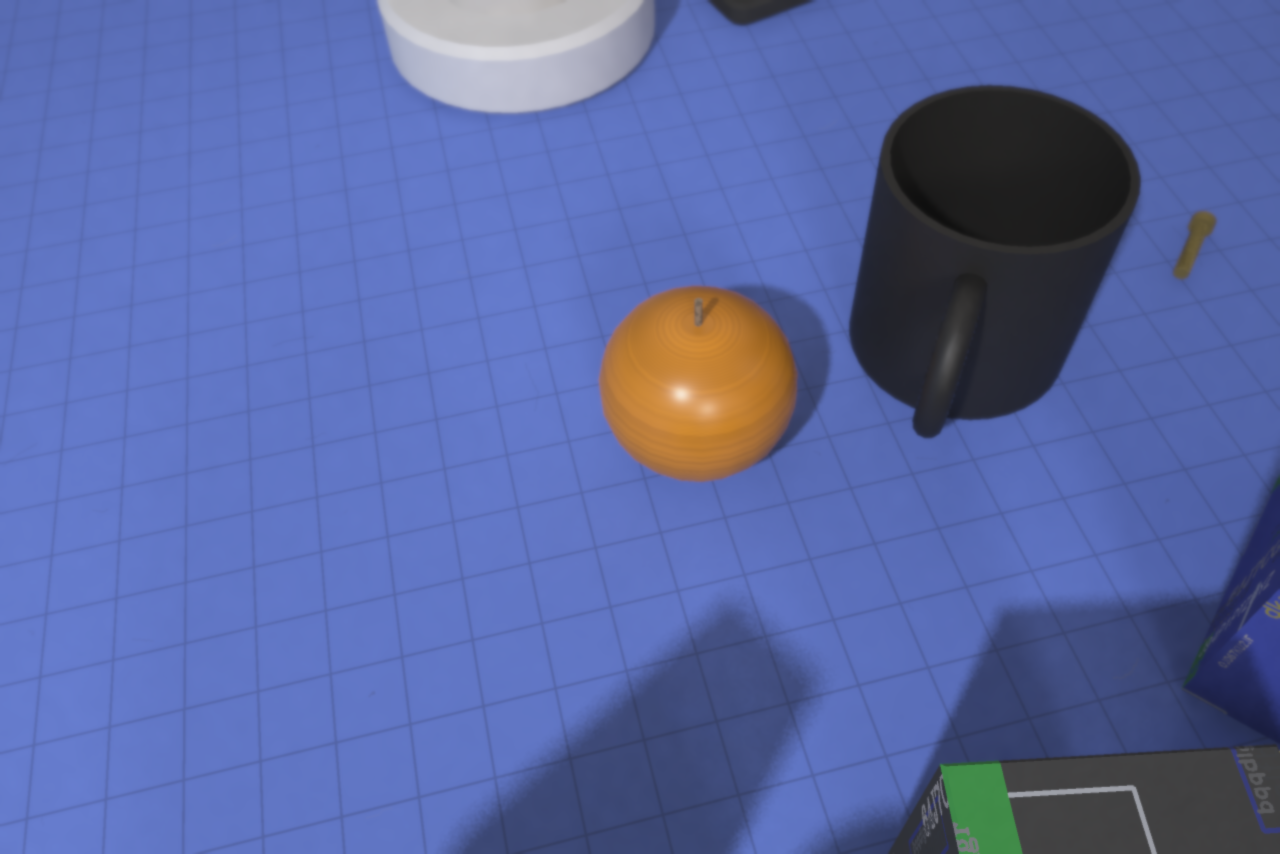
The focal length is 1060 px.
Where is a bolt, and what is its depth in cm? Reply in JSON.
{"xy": [1194, 242], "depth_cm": 41.2}
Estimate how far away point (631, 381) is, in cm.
32.8
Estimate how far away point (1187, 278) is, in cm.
41.1
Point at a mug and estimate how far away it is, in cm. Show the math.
Location: (997, 195)
Edge pixels: (905, 403), (1045, 92)
Apparent span = √((1045 - 905)² + (403 - 92)²) = 341 px
Physical span ≈ 11.3 cm
Depth = focal length · physical span / apparent span = 1060 · 11.3 / 341 = 35.1 cm
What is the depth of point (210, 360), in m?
0.405
